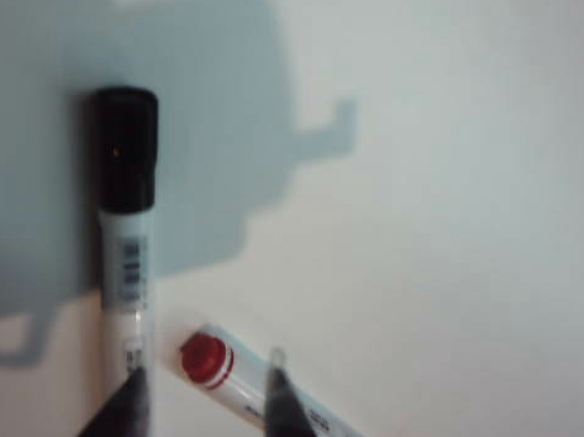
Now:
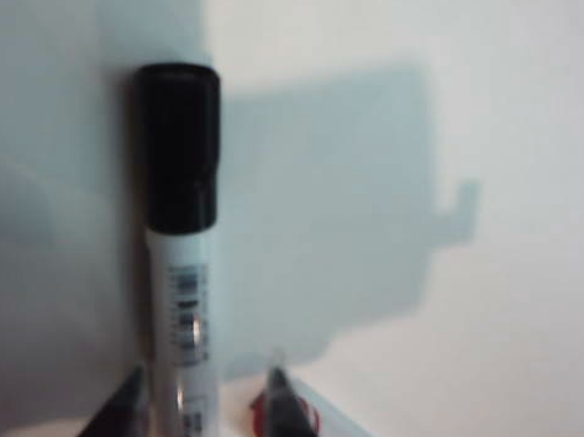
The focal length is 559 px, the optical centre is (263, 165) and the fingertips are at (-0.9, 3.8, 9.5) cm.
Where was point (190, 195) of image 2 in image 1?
[134, 185]
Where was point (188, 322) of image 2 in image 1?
[131, 280]
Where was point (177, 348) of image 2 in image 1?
[122, 300]
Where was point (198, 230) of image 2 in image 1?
[140, 210]
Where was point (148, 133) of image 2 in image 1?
[103, 140]
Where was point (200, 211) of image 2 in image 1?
[142, 197]
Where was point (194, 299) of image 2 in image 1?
[136, 262]
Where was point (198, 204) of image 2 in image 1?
[140, 191]
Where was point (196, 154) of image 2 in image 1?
[140, 156]
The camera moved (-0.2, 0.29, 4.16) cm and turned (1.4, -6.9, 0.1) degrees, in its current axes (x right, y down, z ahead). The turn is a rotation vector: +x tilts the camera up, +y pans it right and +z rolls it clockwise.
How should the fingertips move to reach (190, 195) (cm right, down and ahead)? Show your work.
Same point in image 1: (134, 185)
Lens distortion: small
Without the rotation = (134, 185) rotated by (-1.4, 6.9, -0.1) degrees = (203, 198)
Disparity in x = 203 − 190 = 13 px
Pixels from centre = 203 − 263 = -60 px
Depth = (focal length × move right − pixels from centre × move ahead) ÷ disparity = (559 × (-0.2) − (-60) × 4.16) ÷ 13 = (-111.8 − (-249.6)) ÷ 13 = 137.8 ÷ 13 = 10.6 cm
Right of the camera = (x − centre x) × depth ÷ focal length = (190 − 263) × 10.6 ÷ 559 = -1.4 cm
Down from the camera = (y − centre y) × depth ÷ focal length = (195 − 165) × 10.6 ÷ 559 = 0.6 cm
From the fingertips = (right, down, depth) − fingertips = (-1.4, 0.6, 10.6) − (-0.9, 3.8, 9.5) = (-0.5, -3.2, 1.1) cm
Would the fingertips close on that exact spot? no
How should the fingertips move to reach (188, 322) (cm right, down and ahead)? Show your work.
Same point in image 1: (131, 280)
Lens distortion: small
Without the rotation = (131, 280) rotated by (-1.4, 6.9, -0.1) degrees = (200, 292)
Disparity in y = 292 − 322 = -30 px
Pixels from centre = 292 − 165 = 127 px
Depth = (focal length × move down − pixels from centre × move ahead) ÷ disparity = (559 × 0.29 − 127 × 4.16) ÷ (-30) = (162.11 − 528.32) ÷ (-30) = -366.21 ÷ (-30) = 12.2 cm
Right of the camera = (x − centre x) × depth ÷ focal length = (188 − 263) × 12.2 ÷ 559 = -1.6 cm
Down from the camera = (y − centre y) × depth ÷ focal length = (322 − 165) × 12.2 ÷ 559 = 3.4 cm
From the fingertips = (right, down, depth) − fingertips = (-1.6, 3.4, 12.2) − (-0.9, 3.8, 9.5) = (-0.7, -0.4, 2.7) cm
Would the fingertips close on that exact spot? no
